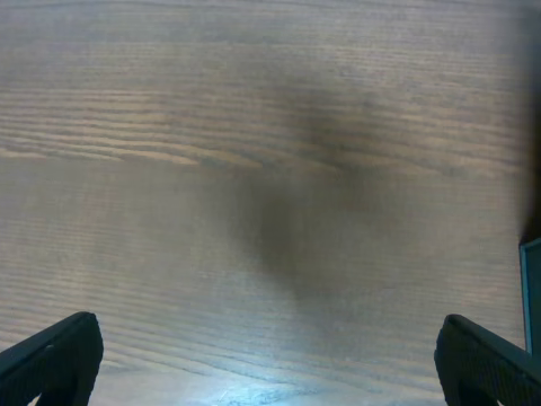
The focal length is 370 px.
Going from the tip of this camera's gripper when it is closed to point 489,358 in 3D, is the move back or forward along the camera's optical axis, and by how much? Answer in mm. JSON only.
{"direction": "back", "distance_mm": 21}

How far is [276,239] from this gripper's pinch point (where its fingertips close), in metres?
0.223

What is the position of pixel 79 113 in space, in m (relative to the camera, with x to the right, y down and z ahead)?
(-0.198, -0.093, 0.374)

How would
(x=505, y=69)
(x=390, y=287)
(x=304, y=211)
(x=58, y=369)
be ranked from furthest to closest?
(x=505, y=69)
(x=304, y=211)
(x=390, y=287)
(x=58, y=369)

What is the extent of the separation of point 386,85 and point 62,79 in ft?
1.115

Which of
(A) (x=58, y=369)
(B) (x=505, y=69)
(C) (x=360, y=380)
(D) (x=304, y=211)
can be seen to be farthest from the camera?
(B) (x=505, y=69)

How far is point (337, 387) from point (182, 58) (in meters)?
0.346

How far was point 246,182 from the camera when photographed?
337mm

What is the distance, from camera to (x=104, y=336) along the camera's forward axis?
30.1cm

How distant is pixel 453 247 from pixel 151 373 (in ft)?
0.877

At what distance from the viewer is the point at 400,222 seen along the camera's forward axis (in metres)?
0.315

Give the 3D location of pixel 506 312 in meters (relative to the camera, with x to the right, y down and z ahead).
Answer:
(0.185, 0.086, 0.286)

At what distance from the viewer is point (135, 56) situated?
0.392m

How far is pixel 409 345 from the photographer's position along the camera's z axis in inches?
11.17

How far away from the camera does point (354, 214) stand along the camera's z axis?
1.050 feet

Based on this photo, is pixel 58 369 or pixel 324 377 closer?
pixel 58 369

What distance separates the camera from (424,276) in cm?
29.9

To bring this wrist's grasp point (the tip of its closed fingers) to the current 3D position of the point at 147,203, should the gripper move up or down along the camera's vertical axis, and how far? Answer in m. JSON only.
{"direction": "up", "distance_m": 0.033}

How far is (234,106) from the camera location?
364 millimetres

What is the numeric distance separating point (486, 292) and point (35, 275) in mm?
384

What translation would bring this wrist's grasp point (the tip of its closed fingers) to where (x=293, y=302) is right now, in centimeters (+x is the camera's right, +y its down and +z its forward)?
(2.1, 4.8, 20.5)

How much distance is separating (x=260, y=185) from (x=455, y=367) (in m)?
0.259

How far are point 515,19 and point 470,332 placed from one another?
1.366ft

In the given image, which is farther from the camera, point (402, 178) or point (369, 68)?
point (369, 68)

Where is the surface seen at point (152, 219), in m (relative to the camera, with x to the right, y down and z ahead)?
(-0.107, 0.015, 0.332)

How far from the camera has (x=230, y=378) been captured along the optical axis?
285 millimetres

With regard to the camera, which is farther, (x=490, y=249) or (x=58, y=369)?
(x=490, y=249)
